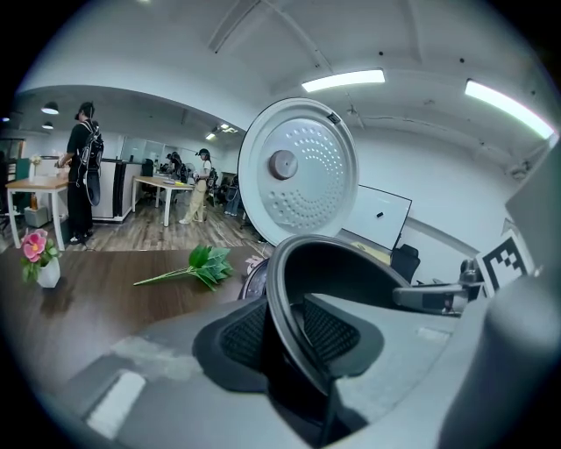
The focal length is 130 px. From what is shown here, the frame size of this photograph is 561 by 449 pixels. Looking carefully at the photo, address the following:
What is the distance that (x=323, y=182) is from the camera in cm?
24.0

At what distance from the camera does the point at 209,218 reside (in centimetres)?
291.6

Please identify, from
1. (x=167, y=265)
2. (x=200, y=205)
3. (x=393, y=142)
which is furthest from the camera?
(x=200, y=205)

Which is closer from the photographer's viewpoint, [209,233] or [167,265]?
[167,265]

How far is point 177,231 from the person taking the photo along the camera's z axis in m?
1.891

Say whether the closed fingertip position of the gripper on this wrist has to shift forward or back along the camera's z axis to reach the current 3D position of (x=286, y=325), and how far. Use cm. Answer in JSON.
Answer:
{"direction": "back", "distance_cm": 2.7}

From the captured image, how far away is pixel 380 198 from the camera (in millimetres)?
1933

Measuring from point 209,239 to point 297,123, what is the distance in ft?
7.546

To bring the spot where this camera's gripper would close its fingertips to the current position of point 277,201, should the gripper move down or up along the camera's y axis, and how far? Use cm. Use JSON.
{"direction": "up", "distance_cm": 9.7}

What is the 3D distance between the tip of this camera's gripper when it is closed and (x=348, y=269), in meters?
0.107

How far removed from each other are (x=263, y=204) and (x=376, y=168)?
2.743 m

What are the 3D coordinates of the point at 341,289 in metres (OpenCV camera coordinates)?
(0.083, 0.089, 0.177)

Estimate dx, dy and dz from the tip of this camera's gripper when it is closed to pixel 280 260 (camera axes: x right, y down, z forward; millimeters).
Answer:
(-12, -25, 9)

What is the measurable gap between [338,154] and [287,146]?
0.404 ft

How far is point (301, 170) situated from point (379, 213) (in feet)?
7.659

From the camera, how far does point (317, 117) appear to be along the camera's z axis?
0.181 m

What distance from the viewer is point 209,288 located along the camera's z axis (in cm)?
33.3

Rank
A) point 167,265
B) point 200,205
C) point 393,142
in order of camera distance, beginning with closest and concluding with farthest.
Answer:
point 167,265, point 393,142, point 200,205

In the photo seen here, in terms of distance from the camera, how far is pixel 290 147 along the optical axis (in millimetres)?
182

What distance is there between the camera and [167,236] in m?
1.649

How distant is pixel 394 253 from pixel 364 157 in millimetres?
1842

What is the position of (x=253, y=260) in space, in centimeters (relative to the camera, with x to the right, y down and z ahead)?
(-10.9, 10.9, 44.6)

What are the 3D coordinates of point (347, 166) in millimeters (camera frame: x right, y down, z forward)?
(137, -139, 259)

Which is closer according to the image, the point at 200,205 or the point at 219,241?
the point at 219,241

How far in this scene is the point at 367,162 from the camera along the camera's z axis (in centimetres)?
212.8

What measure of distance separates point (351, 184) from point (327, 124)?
0.460 ft

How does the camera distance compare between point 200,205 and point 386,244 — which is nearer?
point 386,244
